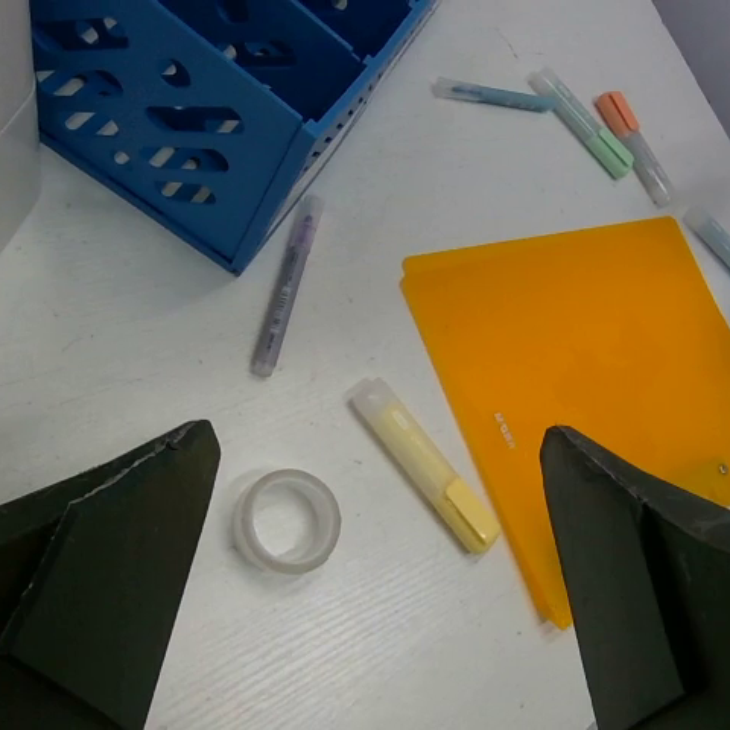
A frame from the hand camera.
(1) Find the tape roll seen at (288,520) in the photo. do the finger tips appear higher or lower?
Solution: Higher.
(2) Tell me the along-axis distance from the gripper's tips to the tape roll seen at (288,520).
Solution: Approx. 5.2 cm.
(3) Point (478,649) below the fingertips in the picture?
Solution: Yes.
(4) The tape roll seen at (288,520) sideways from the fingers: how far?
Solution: Left by 5.1 cm.
